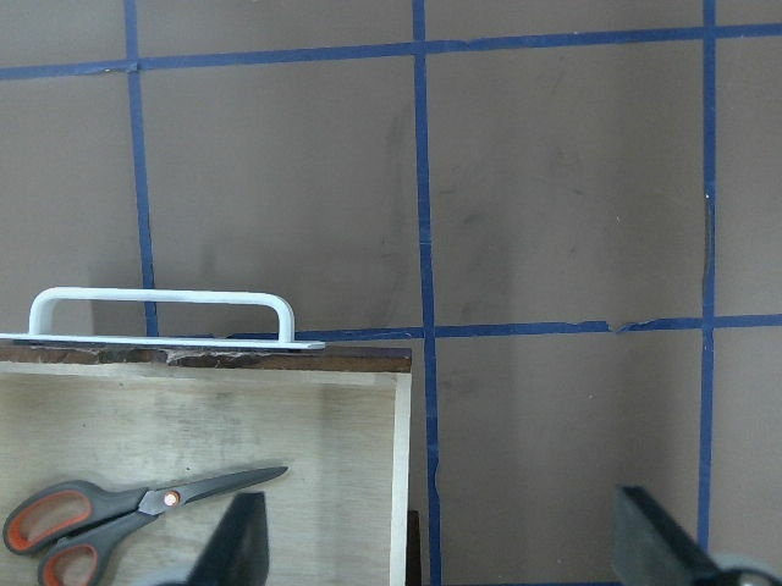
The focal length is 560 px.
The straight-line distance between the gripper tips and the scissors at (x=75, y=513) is 12.8 in.
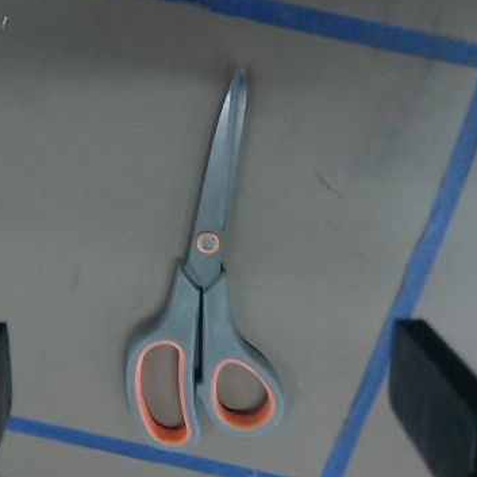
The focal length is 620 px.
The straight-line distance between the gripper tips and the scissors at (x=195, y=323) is 5.6 in.
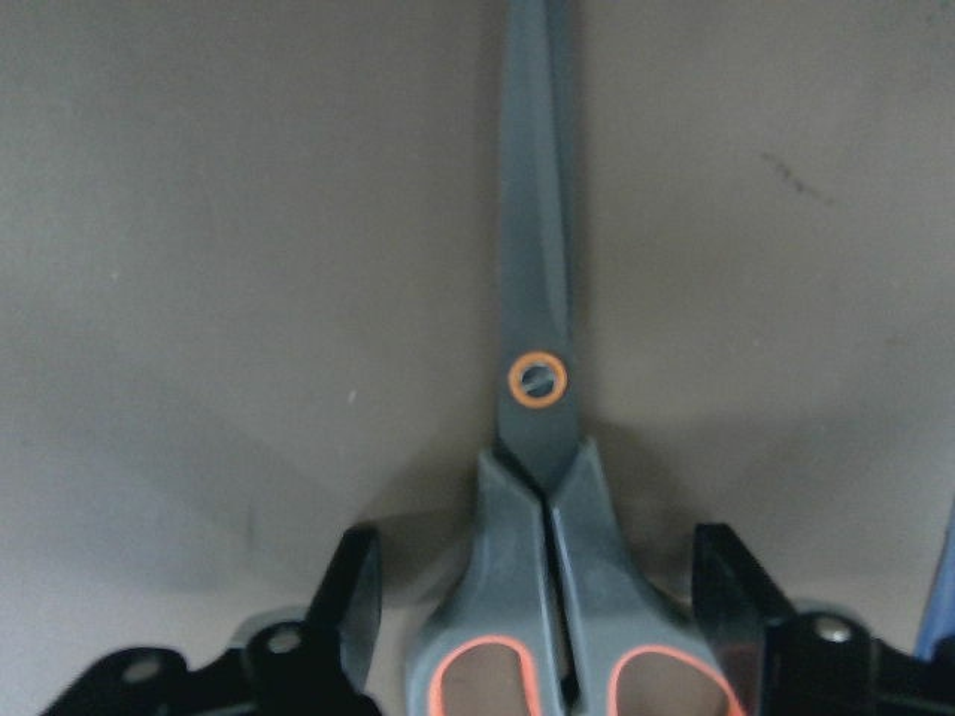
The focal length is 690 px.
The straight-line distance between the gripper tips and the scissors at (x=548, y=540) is 1.3 in.
